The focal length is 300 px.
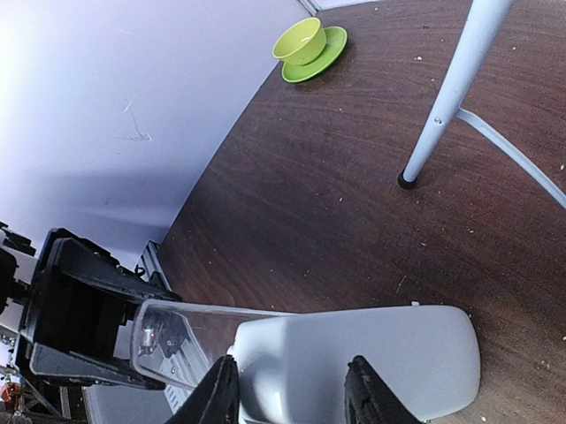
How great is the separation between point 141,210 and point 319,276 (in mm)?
486

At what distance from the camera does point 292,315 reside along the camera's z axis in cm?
10.3

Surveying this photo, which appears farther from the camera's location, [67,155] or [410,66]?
[67,155]

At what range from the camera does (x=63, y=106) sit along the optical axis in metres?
0.456

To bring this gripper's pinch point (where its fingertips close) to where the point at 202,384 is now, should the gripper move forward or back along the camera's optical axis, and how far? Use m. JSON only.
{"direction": "back", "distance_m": 0.020}

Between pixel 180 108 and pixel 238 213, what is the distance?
29.9 cm

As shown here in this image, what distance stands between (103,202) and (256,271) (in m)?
0.419

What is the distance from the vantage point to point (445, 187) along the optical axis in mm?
274

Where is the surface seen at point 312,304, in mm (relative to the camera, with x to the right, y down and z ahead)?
(28, 105, 322)

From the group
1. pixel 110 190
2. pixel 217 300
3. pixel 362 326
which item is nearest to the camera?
pixel 362 326

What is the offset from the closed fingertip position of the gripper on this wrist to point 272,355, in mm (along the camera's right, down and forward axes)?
(-6, -7, -2)

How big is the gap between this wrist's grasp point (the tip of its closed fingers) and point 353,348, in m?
0.030

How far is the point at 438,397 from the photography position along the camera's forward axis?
0.129 m

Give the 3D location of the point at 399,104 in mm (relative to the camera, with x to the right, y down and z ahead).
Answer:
(145, -137, 356)

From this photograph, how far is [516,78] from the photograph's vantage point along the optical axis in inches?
9.96

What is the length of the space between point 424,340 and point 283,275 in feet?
0.799

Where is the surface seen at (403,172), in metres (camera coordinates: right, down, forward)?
(0.113, -0.036, 0.276)

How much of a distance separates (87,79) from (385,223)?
592 millimetres

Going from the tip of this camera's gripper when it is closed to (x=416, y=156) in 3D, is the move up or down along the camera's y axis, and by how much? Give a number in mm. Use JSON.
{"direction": "up", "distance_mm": 96}

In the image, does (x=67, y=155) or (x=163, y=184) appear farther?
(x=163, y=184)

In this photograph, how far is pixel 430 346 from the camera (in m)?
0.138

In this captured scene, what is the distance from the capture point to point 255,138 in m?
0.545

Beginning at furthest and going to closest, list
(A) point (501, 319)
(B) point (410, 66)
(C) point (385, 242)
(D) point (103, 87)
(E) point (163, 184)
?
1. (E) point (163, 184)
2. (D) point (103, 87)
3. (B) point (410, 66)
4. (C) point (385, 242)
5. (A) point (501, 319)

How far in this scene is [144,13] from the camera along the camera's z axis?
1.560 ft

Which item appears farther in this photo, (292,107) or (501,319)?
(292,107)

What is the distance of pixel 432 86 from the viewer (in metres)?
0.330

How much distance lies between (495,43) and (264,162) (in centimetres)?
39.7
